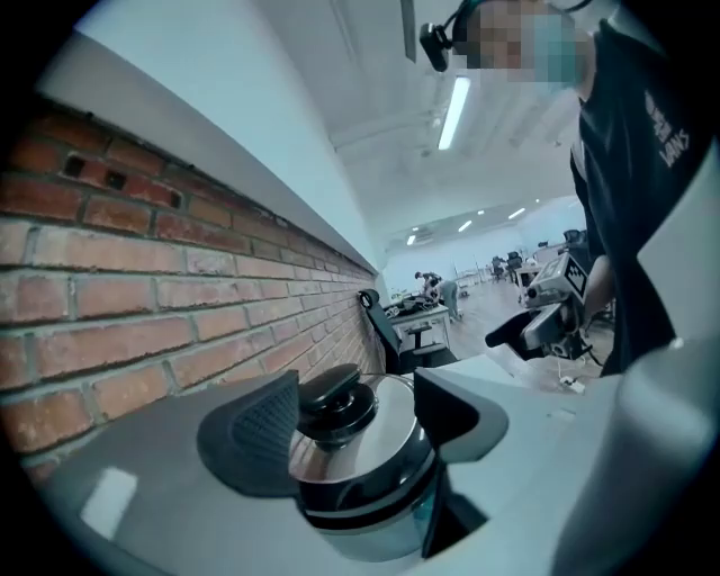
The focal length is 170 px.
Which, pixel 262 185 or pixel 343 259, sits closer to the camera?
pixel 262 185

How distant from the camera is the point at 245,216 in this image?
15.15 inches

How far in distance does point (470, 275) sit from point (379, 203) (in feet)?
11.537

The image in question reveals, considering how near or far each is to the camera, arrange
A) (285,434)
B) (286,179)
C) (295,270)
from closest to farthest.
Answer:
(285,434)
(286,179)
(295,270)

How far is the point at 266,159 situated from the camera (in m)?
0.279

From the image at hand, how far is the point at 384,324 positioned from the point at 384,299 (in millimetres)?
1818

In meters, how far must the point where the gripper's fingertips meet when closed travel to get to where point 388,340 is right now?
1.188

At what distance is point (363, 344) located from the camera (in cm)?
118.1

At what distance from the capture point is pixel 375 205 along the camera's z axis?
296.7cm

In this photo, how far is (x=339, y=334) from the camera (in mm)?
804

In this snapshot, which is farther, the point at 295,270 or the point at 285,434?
the point at 295,270

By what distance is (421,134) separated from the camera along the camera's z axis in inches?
69.96

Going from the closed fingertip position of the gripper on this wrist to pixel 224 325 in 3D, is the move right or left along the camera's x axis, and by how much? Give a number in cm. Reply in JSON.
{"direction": "left", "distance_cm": 25.9}

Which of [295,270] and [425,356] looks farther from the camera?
[425,356]

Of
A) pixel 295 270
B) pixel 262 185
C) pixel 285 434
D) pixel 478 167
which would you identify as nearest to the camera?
pixel 285 434

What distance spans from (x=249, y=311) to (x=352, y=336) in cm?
72.9

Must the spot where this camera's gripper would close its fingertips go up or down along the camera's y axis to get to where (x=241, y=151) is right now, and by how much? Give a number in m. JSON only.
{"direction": "up", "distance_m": 0.298}

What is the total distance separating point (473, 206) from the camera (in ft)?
8.733

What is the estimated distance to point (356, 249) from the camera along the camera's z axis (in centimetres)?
114.2

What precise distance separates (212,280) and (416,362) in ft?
4.514

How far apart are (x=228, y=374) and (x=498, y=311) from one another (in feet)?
13.074

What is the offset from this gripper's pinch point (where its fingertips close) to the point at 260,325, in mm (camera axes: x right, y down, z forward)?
(-236, 36, 247)

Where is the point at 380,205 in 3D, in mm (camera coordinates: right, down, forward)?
(406, -1522, 2953)

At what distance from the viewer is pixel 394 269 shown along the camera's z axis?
511.7 cm

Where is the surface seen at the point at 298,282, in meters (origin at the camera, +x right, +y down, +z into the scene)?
(-0.213, -0.016, 0.582)

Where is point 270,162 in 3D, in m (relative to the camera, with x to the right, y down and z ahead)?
(-0.191, -0.271, 0.295)

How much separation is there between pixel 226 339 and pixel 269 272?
0.737ft
